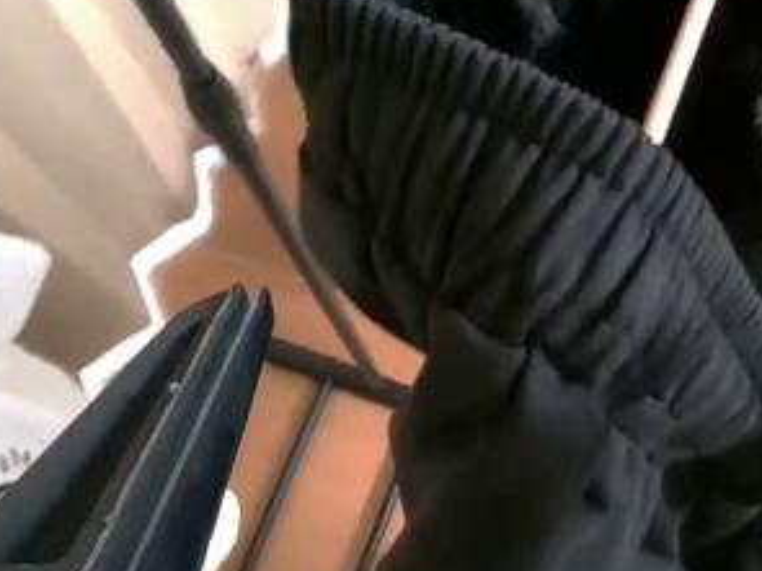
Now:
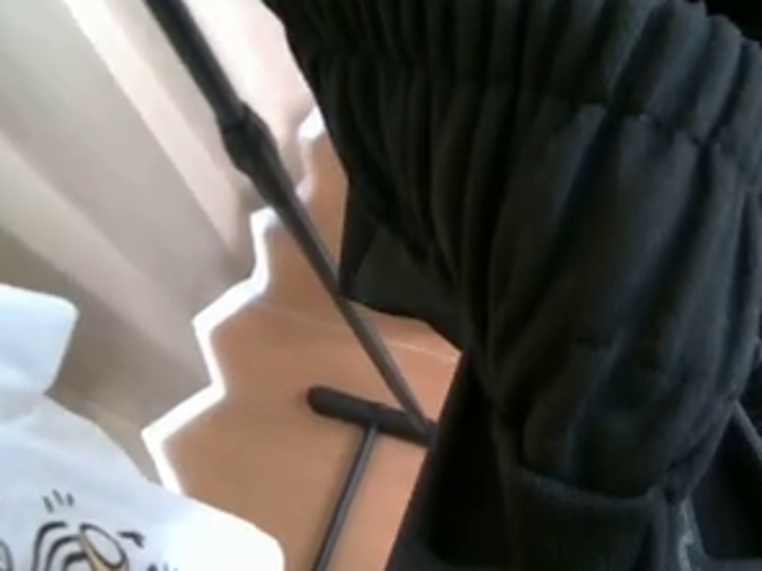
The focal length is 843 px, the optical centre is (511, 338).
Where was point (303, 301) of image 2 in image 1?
[252, 247]
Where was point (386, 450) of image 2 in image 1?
[341, 405]
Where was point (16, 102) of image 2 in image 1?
out of view
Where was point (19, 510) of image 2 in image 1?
out of view
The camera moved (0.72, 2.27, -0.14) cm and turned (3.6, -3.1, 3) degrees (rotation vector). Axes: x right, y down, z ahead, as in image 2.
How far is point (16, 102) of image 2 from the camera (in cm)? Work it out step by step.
Match in image 1: out of view, so can't triangulate
Depth by eye ~ 87.1 cm
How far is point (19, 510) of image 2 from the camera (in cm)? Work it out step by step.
Match in image 1: out of view, so can't triangulate
Depth by eye ~ 49.9 cm
